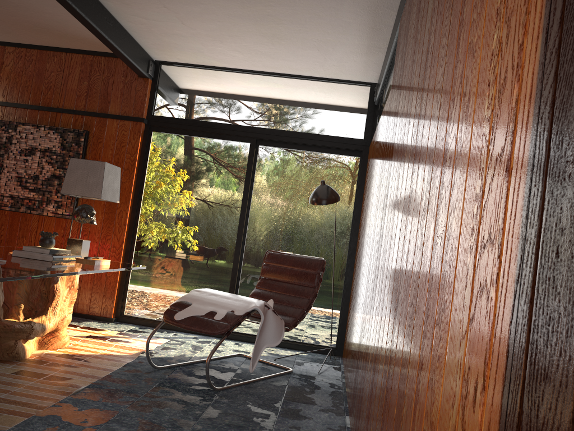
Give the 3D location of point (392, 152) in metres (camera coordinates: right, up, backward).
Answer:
(0.51, 0.30, -2.42)

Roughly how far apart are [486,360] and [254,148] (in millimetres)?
4212

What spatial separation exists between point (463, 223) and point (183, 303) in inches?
108

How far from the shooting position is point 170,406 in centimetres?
269

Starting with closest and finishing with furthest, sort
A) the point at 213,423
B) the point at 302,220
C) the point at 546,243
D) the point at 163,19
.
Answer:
the point at 546,243
the point at 213,423
the point at 163,19
the point at 302,220

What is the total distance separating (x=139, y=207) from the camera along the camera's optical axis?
4.83m

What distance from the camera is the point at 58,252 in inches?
131

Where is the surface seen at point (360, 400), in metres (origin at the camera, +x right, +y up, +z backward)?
(0.35, -0.88, -2.36)

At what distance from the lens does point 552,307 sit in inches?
20.1

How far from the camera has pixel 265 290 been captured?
13.6ft

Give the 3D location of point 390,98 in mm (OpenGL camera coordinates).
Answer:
(611, 686, -2920)

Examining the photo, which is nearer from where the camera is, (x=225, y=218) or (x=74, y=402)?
(x=74, y=402)

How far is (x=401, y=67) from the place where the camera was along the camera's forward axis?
254 centimetres

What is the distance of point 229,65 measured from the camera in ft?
15.7

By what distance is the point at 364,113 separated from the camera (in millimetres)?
4712

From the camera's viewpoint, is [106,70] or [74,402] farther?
[106,70]

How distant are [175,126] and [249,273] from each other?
63.1 inches

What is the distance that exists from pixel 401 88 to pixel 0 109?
4.28m

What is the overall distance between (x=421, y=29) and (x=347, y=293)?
3048 millimetres

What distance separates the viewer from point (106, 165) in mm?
3653

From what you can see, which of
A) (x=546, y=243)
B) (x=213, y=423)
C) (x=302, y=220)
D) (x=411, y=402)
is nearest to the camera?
(x=546, y=243)

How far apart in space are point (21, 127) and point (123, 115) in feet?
3.32

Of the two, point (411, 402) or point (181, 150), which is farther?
point (181, 150)
